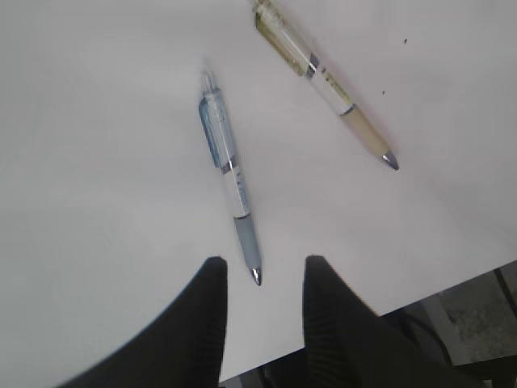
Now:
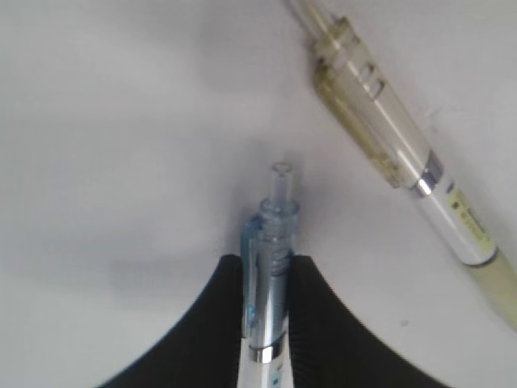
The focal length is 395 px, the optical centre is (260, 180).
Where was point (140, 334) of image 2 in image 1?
[197, 172]
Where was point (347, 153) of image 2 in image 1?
[290, 71]
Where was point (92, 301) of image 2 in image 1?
[175, 153]
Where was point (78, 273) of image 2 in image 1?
[169, 136]
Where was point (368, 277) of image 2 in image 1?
[307, 137]
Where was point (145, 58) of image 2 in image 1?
[204, 30]
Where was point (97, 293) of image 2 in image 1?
[177, 148]
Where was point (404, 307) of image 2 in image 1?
[326, 154]
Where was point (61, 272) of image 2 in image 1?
[162, 135]
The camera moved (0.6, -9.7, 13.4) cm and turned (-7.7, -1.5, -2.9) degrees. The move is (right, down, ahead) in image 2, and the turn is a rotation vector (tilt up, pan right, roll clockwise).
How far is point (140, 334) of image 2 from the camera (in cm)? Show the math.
In image 1: (197, 172)
Lens distortion: small
Corrected for the turn = (197, 172) rotated by (7.7, 1.5, 2.9) degrees = (209, 116)
Disparity in y = 116 - 334 = -218 px
Pixels from centre = 116 - 180 = -64 px
Depth = (focal length · move down - pixels from centre · move ahead) / disparity = (395 · (-9.7) - (-64) · 13.4) / (-218) = (-3831.5 - (-857.6)) / (-218) = -2973.9 / (-218) = 13.6 cm
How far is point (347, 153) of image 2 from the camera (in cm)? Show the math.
In image 1: (290, 71)
Lens distortion: small
Corrected for the turn = (290, 71) rotated by (7.7, 1.5, 2.9) degrees = (309, 13)
Disparity in y = 13 - 153 = -140 px
Pixels from centre = 13 - 180 = -167 px
Depth = (focal length · move down - pixels from centre · move ahead) / disparity = (395 · (-9.7) - (-167) · 13.4) / (-140) = (-3831.5 - (-2237.8)) / (-140) = -1593.7 / (-140) = 11.4 cm
